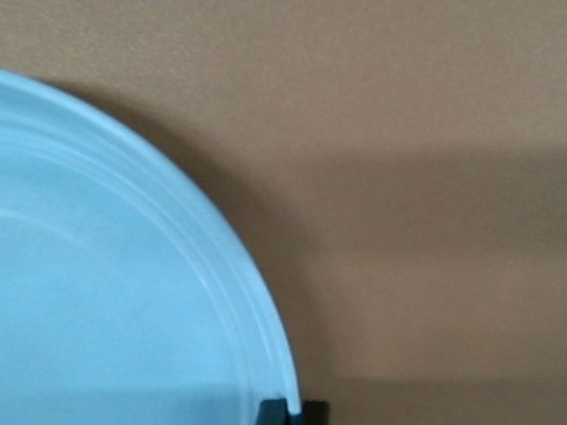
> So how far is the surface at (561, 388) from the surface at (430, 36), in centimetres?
Approximately 10.8 cm.
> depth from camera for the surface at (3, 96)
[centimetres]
Approximately 14.6 cm.
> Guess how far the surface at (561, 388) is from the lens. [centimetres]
Approximately 15.9 cm.
